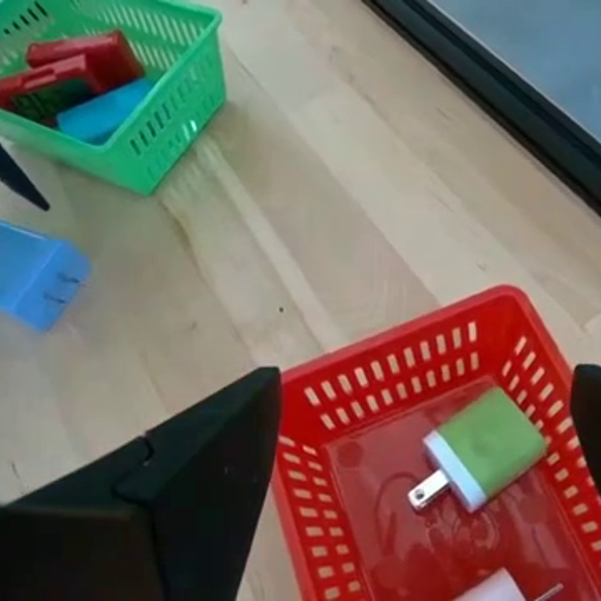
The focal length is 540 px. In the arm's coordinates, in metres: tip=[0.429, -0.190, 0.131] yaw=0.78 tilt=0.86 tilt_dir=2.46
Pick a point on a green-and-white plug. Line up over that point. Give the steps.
Green-and-white plug: pixel (483, 448)
Spot straight below the gripper: (447, 493)
Error right in the image ≈ 0.015 m
Error up in the image ≈ 0.014 m
Image right, in the arm's axes = (cos(yaw), sin(yaw)) = (cos(0.78), sin(0.78)) = (0.711, 0.703)
Image up, in the arm's axes = (-sin(yaw), cos(yaw)) = (-0.703, 0.711)
Move = error right × image right + error up × image up = 0.015 × (0.711, 0.703) + 0.014 × (-0.703, 0.711) = (0.001, 0.020) m
Goal = tip + move = (0.429, -0.190) + (0.001, 0.020) = (0.430, -0.170) m
Length of the move = √(0.001² + 0.020²) = 0.02002 m
Lined up to begin with (within 0.02 m)? 0.02002 ≥ 0.02, so no
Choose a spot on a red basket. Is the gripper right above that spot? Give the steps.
Red basket: pixel (381, 491)
Spot straight below the gripper: (447, 493)
Error right in the image ≈ -0.029 m
Error up in the image ≈ 0.003 m
Image right, in the arm's axes = (cos(yaw), sin(yaw)) = (cos(0.78), sin(0.78)) = (0.711, 0.703)
Image up, in the arm's axes = (-sin(yaw), cos(yaw)) = (-0.703, 0.711)
Move = error right × image right + error up × image up = -0.029 × (0.711, 0.703) + 0.003 × (-0.703, 0.711) = (-0.023, -0.018) m
Goal = tip + move = (0.429, -0.190) + (-0.023, -0.018) = (0.406, -0.208) m
Length of the move = √((-0.023)² + (-0.018)²) = 0.029 m
Lined up (within 0.02 m)? 0.029 ≥ 0.02, so no
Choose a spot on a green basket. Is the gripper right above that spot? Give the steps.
Green basket: pixel (99, 82)
Spot straight below the gripper: (447, 493)
Error right in the image ≈ -0.209 m
Error up in the image ≈ 0.251 m
Image right, in the arm's axes = (cos(yaw), sin(yaw)) = (cos(0.78), sin(0.78)) = (0.711, 0.703)
Image up, in the arm's axes = (-sin(yaw), cos(yaw)) = (-0.703, 0.711)
Move = error right × image right + error up × image up = -0.209 × (0.711, 0.703) + 0.251 × (-0.703, 0.711) = (-0.325, 0.032) m
Goal = tip + move = (0.429, -0.190) + (-0.325, 0.032) = (0.104, -0.158) m
Length of the move = √((-0.325)² + 0.032²) = 0.327 m
Lined up (within 0.02 m)? 0.327 ≥ 0.02, so no
